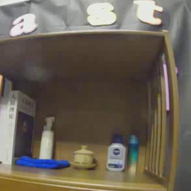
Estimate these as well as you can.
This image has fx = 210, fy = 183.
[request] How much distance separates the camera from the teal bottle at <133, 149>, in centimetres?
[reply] 68.9
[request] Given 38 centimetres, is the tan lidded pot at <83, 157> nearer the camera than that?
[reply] No.
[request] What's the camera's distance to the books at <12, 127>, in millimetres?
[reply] 619
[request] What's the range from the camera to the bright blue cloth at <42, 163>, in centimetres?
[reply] 58.9
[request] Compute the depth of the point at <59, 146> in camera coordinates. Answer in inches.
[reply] 29.1
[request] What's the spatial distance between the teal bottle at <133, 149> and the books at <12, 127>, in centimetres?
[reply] 40.9
